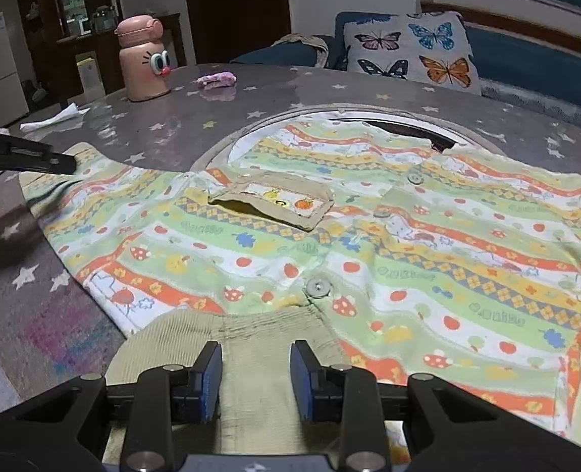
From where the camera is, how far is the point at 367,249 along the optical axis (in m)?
0.219

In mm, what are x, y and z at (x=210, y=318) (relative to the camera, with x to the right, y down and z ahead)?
(-39, 41, 180)

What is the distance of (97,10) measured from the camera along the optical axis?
7.922 feet

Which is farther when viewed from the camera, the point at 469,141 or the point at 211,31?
the point at 211,31

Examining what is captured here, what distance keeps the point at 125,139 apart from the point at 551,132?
57.7 cm

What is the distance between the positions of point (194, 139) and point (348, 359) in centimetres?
32.5

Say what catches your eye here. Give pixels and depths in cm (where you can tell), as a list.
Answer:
- patterned shirt (381, 255): 22.2 cm
- grey star-print worktop (153, 113): 51.4 cm
- small pink cloth (216, 80): 59.1 cm
- butterfly cushion (412, 46): 147.3 cm
- pink bottle (144, 62): 54.5 cm
- round inset ring (234, 134)

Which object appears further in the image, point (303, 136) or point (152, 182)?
point (303, 136)

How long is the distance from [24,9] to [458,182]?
5.314 meters

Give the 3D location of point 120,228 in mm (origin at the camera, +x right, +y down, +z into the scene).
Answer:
(-126, -7, 260)

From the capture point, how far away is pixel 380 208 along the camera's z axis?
27.0 cm

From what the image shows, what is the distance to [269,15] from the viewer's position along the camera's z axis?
2.261 m

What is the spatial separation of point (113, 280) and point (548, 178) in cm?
38.0

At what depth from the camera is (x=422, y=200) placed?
28.0 cm

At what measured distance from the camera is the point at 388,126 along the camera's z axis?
1.362ft

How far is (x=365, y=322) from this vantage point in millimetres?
178

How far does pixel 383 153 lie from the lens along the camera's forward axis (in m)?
0.351

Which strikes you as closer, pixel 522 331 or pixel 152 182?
pixel 522 331
